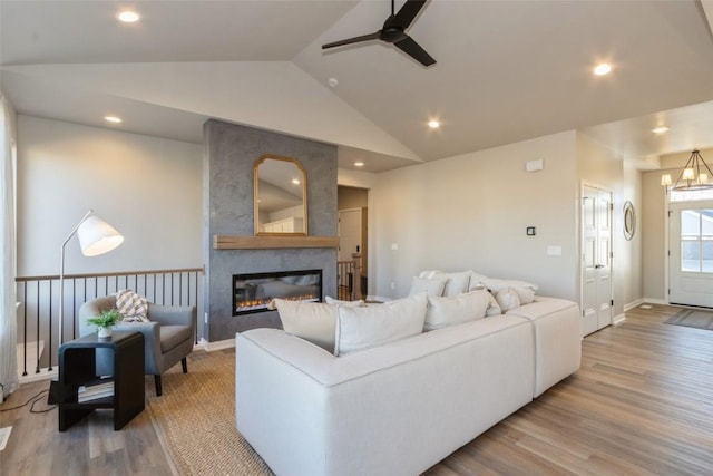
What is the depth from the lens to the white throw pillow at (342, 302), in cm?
235.2
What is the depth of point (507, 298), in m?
2.960
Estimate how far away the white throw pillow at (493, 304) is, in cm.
277.3
